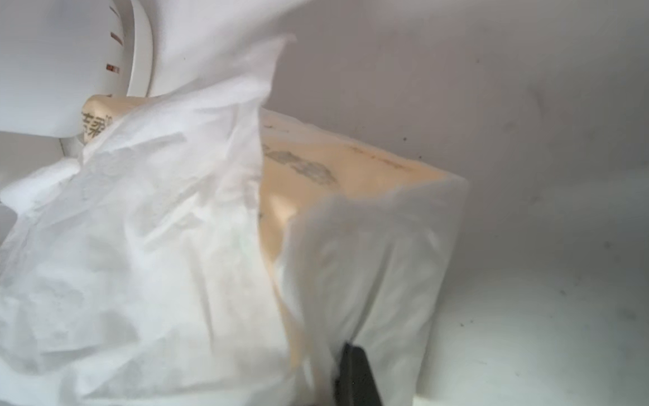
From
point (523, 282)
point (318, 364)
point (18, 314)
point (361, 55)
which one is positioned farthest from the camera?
point (361, 55)

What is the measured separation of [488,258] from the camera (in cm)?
13.1

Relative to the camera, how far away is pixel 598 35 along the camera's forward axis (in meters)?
0.111

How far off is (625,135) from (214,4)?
222 millimetres

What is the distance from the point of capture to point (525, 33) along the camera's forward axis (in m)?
0.122

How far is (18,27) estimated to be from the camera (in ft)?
0.665

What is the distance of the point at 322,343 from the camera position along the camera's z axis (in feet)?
0.278

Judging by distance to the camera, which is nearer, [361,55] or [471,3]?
[471,3]

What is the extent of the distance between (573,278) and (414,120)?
2.81 inches

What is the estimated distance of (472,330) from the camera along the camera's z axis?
0.135 metres

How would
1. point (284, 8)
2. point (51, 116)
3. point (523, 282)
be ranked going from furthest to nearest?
point (51, 116)
point (284, 8)
point (523, 282)

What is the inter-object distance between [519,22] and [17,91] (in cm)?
26.6

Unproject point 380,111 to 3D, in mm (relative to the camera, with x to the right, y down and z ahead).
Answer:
(24, -36, 155)

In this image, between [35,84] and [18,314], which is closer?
[18,314]

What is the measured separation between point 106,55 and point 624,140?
0.279 m

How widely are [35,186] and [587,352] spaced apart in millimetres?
193

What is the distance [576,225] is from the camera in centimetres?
11.6

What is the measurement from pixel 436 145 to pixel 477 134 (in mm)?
16

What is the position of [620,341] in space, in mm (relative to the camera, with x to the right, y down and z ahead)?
(83, 35, 111)

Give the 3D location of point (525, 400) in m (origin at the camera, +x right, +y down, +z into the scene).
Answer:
(0.063, 0.056, 0.126)

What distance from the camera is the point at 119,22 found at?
0.252m

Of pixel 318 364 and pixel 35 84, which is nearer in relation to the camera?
pixel 318 364

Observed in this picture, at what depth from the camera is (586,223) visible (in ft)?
0.376
